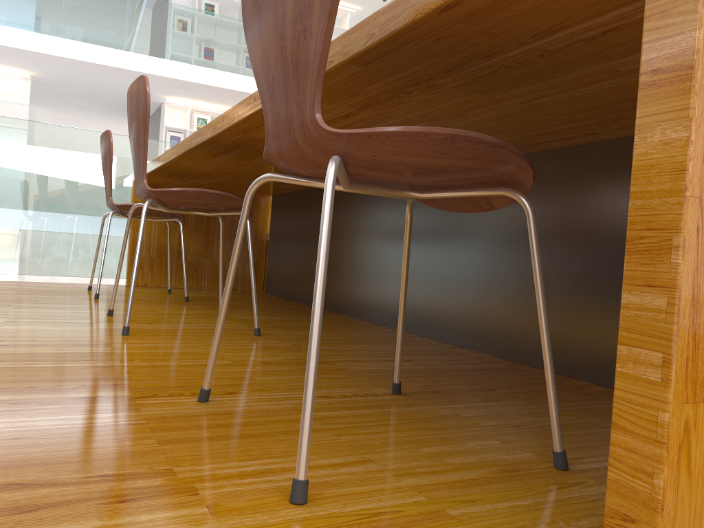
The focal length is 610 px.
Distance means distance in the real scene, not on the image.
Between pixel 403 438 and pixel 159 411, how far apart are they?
360 mm

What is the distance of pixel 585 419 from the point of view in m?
1.04

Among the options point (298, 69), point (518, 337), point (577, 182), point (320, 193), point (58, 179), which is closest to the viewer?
point (298, 69)

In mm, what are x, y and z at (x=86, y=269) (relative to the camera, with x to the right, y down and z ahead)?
(-1384, 27, 3183)

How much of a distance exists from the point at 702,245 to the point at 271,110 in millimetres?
583

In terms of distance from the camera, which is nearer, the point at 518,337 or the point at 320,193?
the point at 518,337

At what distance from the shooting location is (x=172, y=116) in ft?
30.3

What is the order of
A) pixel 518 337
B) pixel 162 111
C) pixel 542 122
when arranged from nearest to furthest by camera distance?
pixel 542 122 < pixel 518 337 < pixel 162 111

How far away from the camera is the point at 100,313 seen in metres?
2.01

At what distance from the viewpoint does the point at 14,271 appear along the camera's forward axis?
3.01m

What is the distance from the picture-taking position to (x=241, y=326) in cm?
193

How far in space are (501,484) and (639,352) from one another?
0.31m

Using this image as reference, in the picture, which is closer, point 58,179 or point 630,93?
point 630,93

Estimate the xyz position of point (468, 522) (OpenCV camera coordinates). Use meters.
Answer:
(0.11, 0.25, 0.59)

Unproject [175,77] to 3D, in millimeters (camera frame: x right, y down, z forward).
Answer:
(-2251, -2383, 7783)

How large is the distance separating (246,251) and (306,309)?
0.96m

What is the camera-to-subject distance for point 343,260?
2.57 m

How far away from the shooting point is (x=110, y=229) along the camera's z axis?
3.23 metres

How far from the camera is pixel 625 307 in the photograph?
476 millimetres

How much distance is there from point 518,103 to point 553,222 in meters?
0.47

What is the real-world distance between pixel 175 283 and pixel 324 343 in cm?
187

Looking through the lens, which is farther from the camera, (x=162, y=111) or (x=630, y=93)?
(x=162, y=111)

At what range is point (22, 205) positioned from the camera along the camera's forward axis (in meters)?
3.01
